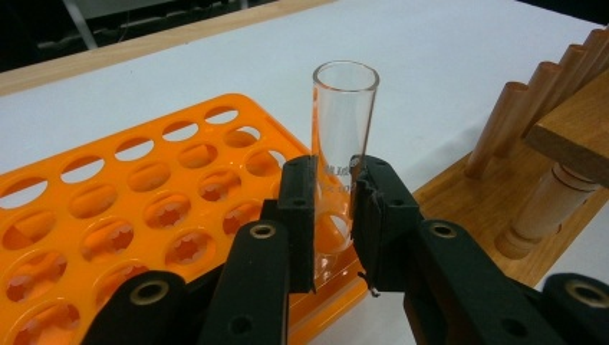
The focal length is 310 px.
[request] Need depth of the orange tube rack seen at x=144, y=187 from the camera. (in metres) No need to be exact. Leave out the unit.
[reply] 0.13
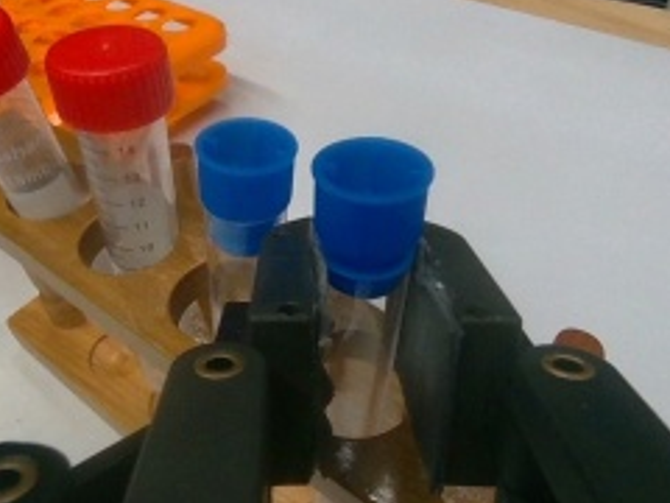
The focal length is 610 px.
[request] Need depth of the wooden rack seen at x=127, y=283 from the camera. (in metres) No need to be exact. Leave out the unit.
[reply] 0.12
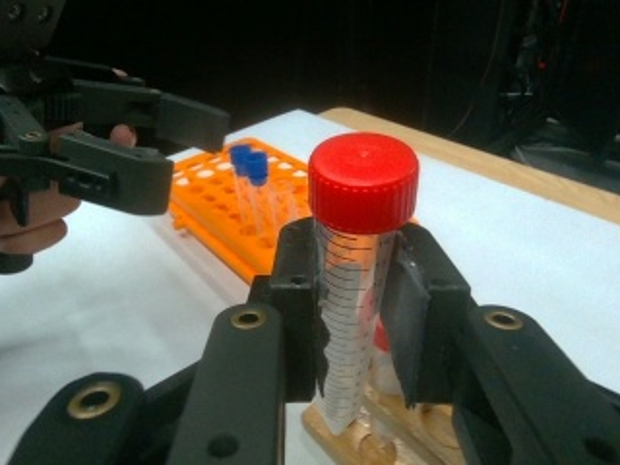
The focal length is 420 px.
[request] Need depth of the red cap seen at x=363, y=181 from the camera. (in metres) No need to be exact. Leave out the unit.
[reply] 0.06
